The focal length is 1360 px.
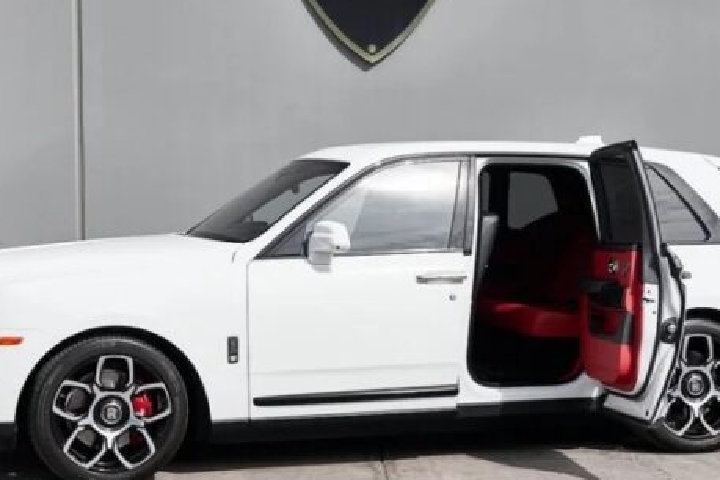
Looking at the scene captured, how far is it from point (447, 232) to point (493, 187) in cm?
124

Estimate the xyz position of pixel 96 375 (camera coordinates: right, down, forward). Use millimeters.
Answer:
(-1259, 649, 6493)

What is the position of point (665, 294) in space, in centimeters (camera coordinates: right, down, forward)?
(152, 27, 674)

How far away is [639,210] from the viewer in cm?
681

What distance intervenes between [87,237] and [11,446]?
3.49 m

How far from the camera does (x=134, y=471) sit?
258 inches

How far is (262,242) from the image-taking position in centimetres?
681

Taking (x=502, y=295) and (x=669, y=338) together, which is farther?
(x=502, y=295)

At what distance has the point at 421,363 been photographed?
6887mm

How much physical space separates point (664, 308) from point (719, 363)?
838 millimetres

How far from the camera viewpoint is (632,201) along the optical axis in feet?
22.5

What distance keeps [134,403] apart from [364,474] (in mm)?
1252

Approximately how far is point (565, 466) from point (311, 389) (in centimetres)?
143

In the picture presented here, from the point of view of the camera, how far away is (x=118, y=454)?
6542mm

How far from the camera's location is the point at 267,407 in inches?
264

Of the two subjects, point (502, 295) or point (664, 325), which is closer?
point (664, 325)

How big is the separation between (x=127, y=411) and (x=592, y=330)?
243 cm

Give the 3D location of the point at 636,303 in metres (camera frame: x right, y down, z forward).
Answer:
(1.38, 0.32, 6.76)

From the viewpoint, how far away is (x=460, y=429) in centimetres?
713

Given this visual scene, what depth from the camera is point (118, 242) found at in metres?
7.38
